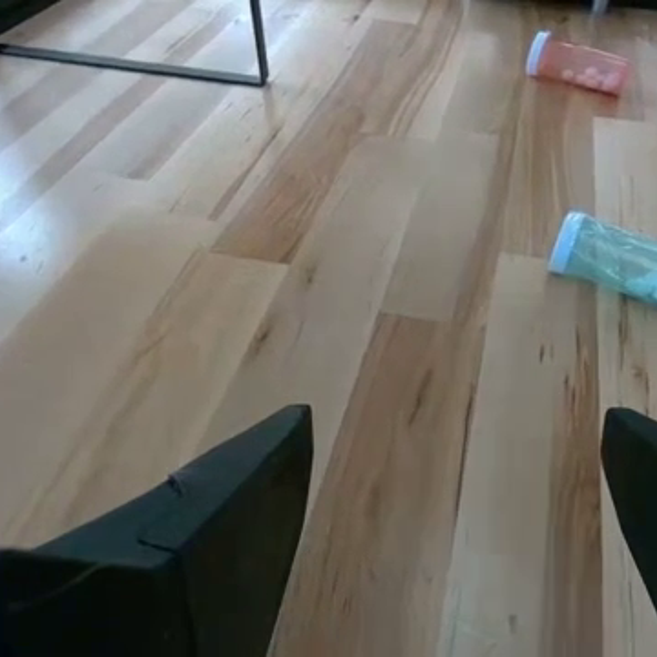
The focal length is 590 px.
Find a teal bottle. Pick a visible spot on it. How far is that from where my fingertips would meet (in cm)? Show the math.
Where the fingertips would meet: at (471, 436), depth: about 11.0 cm
Teal bottle: at (630, 265), depth: about 24.2 cm
Ahead = object depth - fingertip depth = 24.2 - 11.0 = 13.2 cm
Right of the fingertips: about 7.8 cm
Down from the fingertips: about -4.7 cm
Distance = sqrt(ahead^2 + right^2 + down^2) = sqrt(13.2^2 + 7.8^2 + (-4.7)^2) = 16.0 cm
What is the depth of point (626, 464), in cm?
9.8
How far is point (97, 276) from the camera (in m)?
0.247
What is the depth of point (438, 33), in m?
0.432
